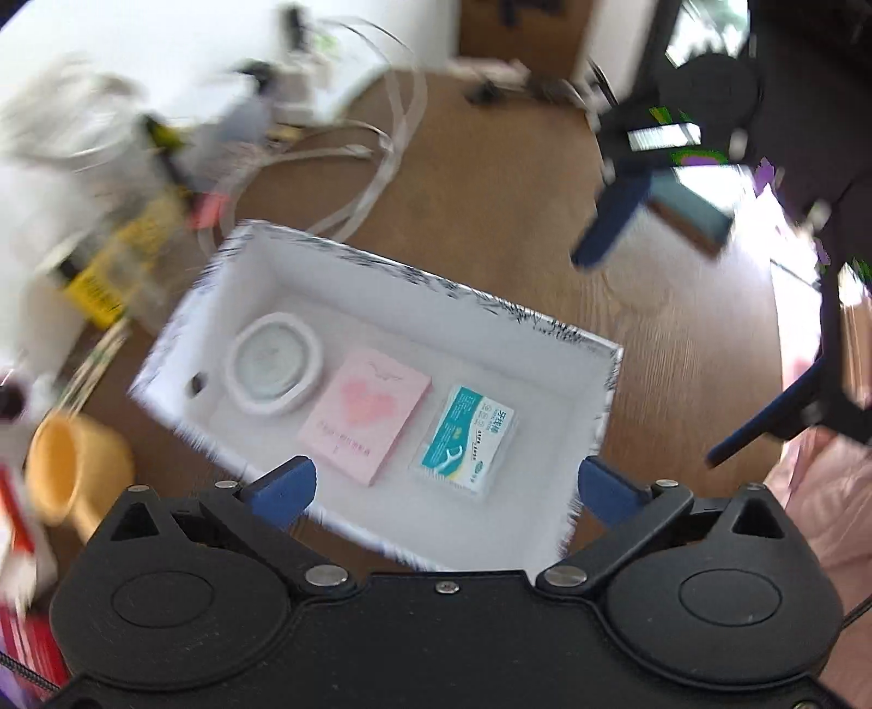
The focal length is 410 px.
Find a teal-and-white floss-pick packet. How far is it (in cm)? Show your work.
Pixel: (469, 442)
Endpoints: (446, 481), (486, 396)
Size in pixels = √((486 - 446)² + (481 - 396)²) = 94 px
Physical size ≈ 6.4 cm
Depth = focal length × physical size / size in pixels = 410 × 6.4 / 94 = 27.9 cm
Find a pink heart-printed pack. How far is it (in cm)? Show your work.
Pixel: (363, 415)
Endpoints: (331, 464), (395, 359)
Size in pixels = √((395 - 331)² + (464 - 359)²) = 123 px
Physical size ≈ 8.4 cm
Depth = focal length × physical size / size in pixels = 410 × 8.4 / 123 = 28.0 cm
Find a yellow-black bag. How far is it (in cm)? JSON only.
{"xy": [109, 273], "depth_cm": 23.0}
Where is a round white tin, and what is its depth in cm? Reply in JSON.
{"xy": [276, 366], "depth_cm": 27.3}
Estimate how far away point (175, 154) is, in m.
0.30
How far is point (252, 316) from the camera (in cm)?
27.7
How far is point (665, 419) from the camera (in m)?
0.27
